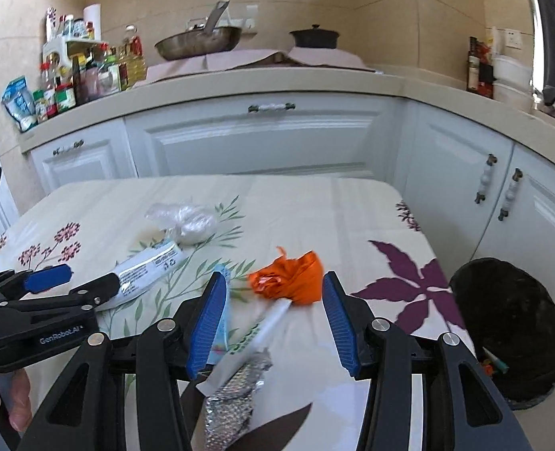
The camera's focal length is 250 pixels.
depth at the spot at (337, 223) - 28.8cm.
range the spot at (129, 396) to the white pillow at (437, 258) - White pillow not visible.
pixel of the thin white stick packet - (257, 338)
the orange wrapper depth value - 18.5cm.
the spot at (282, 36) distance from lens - 88.3cm.
